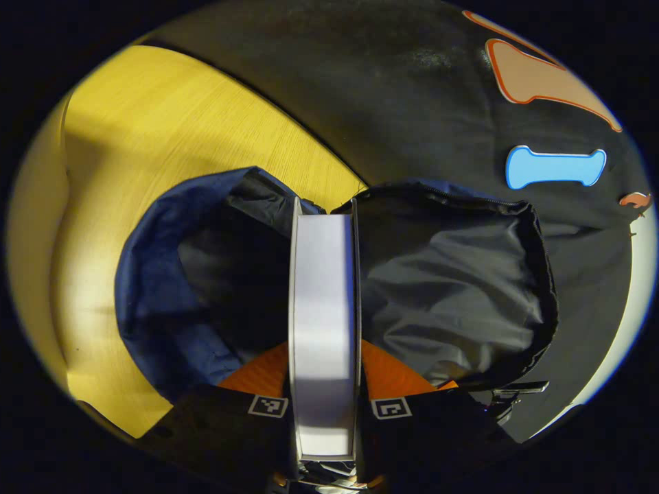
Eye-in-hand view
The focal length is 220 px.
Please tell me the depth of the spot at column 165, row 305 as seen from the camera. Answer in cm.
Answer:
13.7 centimetres.
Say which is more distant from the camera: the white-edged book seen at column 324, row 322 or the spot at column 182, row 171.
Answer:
The spot at column 182, row 171.
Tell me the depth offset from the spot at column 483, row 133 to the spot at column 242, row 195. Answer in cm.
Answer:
-6.1 centimetres.
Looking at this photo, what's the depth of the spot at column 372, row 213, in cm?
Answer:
18.4 centimetres.
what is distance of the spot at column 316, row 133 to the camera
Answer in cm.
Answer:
35.1 centimetres.
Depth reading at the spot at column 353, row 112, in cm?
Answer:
27.3 centimetres.
